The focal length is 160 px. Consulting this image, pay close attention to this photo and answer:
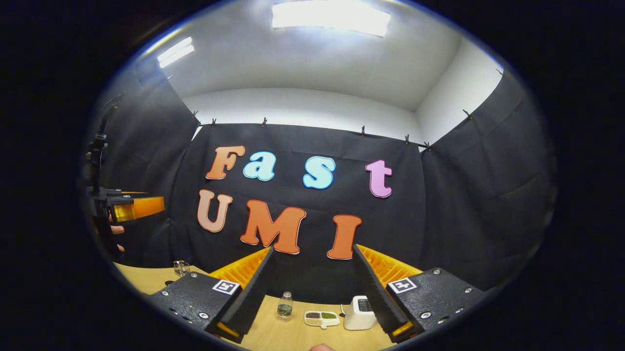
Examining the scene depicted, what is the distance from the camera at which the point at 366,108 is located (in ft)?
6.94

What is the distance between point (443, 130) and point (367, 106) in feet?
4.10

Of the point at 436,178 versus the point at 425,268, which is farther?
the point at 436,178

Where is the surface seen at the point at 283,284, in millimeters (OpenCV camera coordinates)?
(-151, 626, 616)

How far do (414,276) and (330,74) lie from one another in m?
2.41

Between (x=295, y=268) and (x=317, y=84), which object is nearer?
(x=295, y=268)

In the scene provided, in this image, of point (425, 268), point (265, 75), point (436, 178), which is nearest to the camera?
point (425, 268)

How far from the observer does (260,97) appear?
191.9 centimetres

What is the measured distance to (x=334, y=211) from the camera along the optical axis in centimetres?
77.0

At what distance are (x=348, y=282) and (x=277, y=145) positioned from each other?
0.99 metres

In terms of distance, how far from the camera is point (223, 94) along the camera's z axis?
6.041ft

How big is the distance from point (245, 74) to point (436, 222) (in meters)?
2.84

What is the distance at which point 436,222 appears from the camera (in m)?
0.64

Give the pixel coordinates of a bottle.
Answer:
(284,304)

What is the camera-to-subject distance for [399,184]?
848mm

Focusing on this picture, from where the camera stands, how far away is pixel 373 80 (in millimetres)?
1721

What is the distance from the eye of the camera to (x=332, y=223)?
0.75 metres

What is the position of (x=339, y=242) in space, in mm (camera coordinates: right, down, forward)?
(131, 367, 713)
